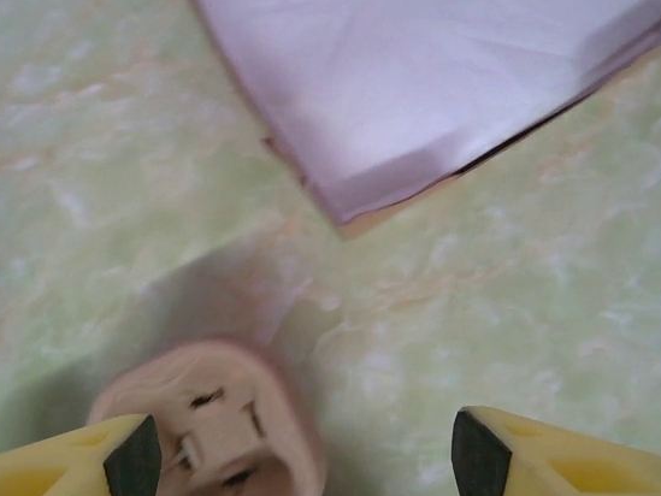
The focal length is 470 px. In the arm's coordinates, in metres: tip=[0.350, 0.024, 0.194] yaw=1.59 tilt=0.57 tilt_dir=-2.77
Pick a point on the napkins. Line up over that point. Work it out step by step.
Napkins: at (413, 69)
Spot straight below the gripper: (372, 341)
Error right in the image ≈ 0.030 m
Error up in the image ≈ 0.147 m
Image right, in the arm's axes = (cos(yaw), sin(yaw)) = (cos(1.59), sin(1.59)) = (-0.019, 1.000)
Image up, in the arm's axes = (-sin(yaw), cos(yaw)) = (-1.000, -0.019)
Move = error right × image right + error up × image up = 0.030 × (-0.019, 1.000) + 0.147 × (-1.000, -0.019) = (-0.148, 0.027) m
Target = tip + move = (0.350, 0.024) + (-0.148, 0.027) = (0.202, 0.051) m
Length of the move = √((-0.148)² + 0.027²) = 0.150 m
Lined up before moving (within 0.02 m)? 0.150 ≥ 0.02, so no
